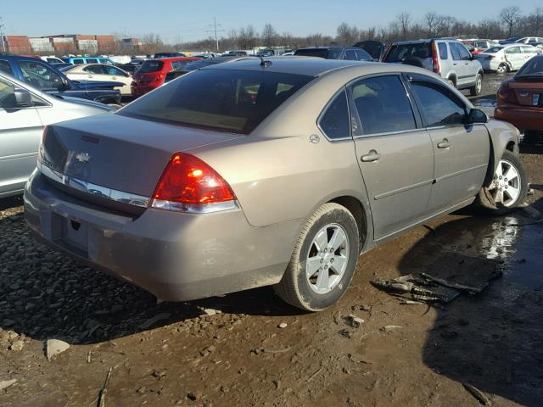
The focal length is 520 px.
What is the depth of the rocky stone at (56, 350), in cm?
305.3
